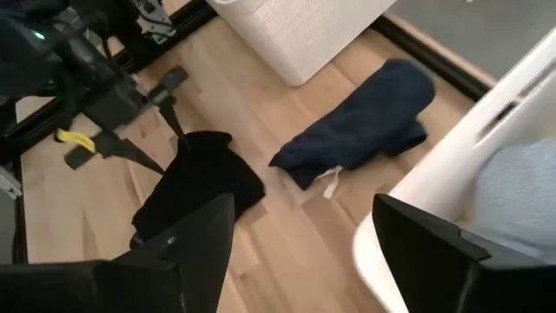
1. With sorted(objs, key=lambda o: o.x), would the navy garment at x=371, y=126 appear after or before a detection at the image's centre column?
after
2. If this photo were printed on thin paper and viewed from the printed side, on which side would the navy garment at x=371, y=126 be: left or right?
right
